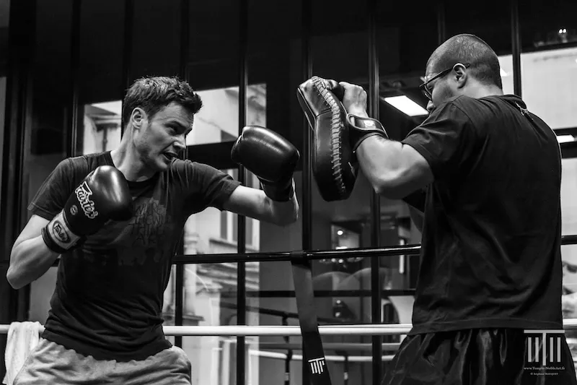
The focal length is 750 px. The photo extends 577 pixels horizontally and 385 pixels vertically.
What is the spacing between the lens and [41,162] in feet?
15.9

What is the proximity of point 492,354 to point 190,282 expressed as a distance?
11.3 feet

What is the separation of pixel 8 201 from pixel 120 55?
3.78 ft

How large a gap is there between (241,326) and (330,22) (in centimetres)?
198

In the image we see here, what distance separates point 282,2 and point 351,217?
1314 millimetres

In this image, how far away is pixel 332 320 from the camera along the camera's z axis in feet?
14.0

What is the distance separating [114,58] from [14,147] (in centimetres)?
83

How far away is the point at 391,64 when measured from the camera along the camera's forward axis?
413 cm

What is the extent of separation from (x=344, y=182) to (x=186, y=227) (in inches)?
127

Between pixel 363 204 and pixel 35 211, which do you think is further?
pixel 363 204

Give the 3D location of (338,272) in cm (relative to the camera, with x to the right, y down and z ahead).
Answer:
(29, 46, 428)

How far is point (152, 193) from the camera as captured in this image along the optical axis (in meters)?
2.24

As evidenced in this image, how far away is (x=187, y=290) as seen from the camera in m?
4.85

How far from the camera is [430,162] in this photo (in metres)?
1.58

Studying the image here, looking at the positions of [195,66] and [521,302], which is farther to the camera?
[195,66]

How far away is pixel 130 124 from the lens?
2.32m

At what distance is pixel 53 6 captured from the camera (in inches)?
187

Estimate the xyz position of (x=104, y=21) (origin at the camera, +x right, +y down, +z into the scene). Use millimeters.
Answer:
(-1167, -1083, 4754)

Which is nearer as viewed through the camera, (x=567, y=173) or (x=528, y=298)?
(x=528, y=298)

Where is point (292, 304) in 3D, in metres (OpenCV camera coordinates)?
(0.02, 0.64, 4.33)

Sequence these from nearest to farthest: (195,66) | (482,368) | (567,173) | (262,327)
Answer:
(482,368) < (262,327) < (567,173) < (195,66)

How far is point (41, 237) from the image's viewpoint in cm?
201

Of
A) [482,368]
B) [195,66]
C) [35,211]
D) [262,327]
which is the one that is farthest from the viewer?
[195,66]
